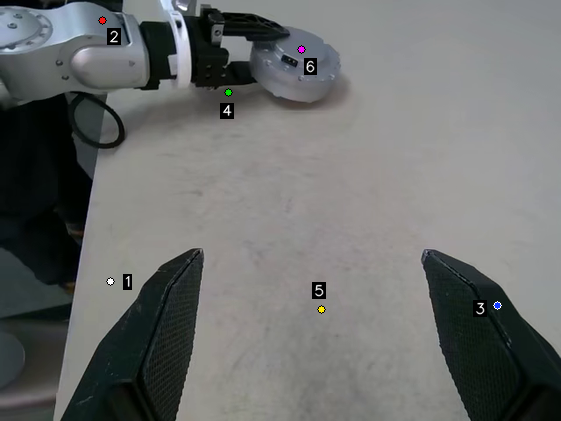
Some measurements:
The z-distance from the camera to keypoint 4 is 36.9 cm.
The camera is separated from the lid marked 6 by 32.8 cm.
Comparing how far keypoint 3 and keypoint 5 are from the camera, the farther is keypoint 5.
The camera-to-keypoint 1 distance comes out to 22.6 cm.
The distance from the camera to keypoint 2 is 25.2 cm.
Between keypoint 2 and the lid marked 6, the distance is 17.0 cm.
